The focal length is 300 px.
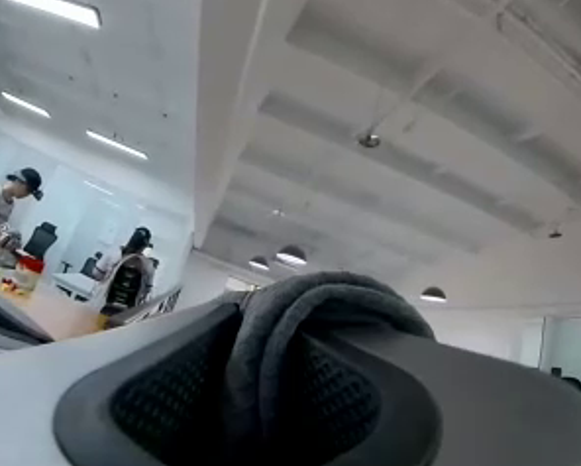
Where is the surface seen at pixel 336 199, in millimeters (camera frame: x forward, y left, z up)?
(5411, -844, 586)

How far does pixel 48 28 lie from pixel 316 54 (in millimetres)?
3882

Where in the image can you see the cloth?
[318,311]

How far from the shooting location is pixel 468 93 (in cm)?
252.4

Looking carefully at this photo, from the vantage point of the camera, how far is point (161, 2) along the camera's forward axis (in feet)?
7.157

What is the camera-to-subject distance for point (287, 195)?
5.824 metres

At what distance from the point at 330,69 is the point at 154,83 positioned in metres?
2.608

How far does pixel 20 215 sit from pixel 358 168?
245.06 inches

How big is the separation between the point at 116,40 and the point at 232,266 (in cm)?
576.5

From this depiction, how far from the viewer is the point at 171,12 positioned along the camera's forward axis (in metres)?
2.300

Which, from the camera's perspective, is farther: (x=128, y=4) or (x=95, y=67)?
(x=95, y=67)

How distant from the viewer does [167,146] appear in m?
5.655

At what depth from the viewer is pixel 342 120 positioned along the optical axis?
11.849 feet

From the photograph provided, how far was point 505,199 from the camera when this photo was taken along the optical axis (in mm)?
4342

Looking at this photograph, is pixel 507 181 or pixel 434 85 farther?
pixel 507 181

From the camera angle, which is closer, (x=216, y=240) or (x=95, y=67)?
(x=95, y=67)

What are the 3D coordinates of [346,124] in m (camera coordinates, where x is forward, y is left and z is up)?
(3.667, -0.756, 1.371)

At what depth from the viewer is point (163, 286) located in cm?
567.9
